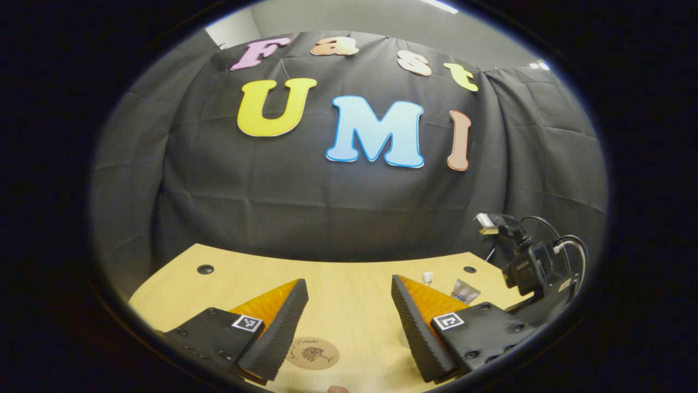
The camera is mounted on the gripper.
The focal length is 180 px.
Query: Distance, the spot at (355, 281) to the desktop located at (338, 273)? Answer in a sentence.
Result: Taking depth into account, the spot at (355, 281) and the desktop located at (338, 273) are 6.1 cm apart.
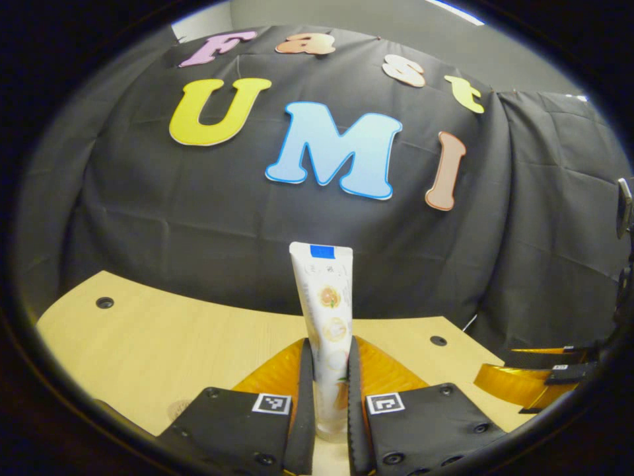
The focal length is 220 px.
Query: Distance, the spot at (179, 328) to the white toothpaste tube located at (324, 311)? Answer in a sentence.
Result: Taking depth into account, the spot at (179, 328) and the white toothpaste tube located at (324, 311) are 41.2 cm apart.
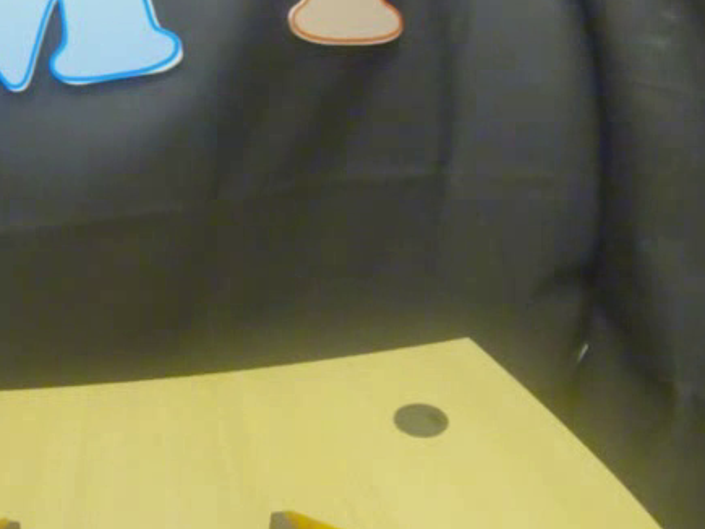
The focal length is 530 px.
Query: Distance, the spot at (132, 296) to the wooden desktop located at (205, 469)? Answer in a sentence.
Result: Taking depth into account, the spot at (132, 296) and the wooden desktop located at (205, 469) are 30.6 cm apart.
